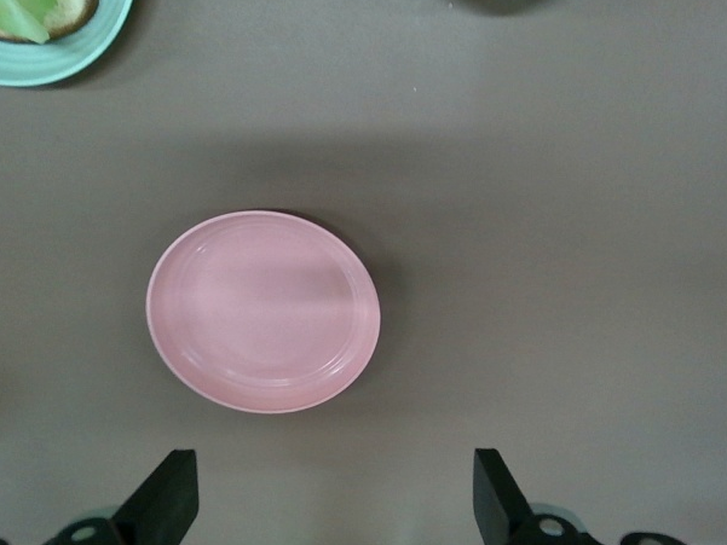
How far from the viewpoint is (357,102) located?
0.36 m

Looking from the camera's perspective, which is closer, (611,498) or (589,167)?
(589,167)

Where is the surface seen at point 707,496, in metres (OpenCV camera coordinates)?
(0.409, 0.266, 0.545)

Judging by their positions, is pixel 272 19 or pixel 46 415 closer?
pixel 272 19

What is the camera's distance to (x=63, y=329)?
422mm

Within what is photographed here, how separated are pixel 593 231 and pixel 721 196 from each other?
11.3 cm

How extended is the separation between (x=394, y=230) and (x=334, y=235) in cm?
5.2

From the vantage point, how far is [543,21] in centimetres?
34.4

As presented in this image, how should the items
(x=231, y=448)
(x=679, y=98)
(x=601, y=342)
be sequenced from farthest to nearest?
(x=231, y=448) > (x=601, y=342) > (x=679, y=98)

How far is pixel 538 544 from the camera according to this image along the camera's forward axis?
96 millimetres

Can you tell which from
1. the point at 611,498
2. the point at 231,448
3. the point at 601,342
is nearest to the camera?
the point at 601,342

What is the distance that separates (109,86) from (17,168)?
10.2cm

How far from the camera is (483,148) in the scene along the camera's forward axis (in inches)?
14.86

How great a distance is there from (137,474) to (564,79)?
1.810ft

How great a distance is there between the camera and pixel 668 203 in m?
0.40

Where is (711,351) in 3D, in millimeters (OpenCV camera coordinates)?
(352, 79, 465)

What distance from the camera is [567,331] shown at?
17.61 inches

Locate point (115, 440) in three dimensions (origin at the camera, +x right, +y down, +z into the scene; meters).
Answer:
(-0.252, 0.171, 0.472)

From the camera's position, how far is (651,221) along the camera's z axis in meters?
0.41

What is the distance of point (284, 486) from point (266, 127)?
375 mm

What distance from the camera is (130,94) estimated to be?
0.35m

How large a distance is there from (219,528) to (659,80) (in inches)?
24.24

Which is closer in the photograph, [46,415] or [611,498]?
[46,415]
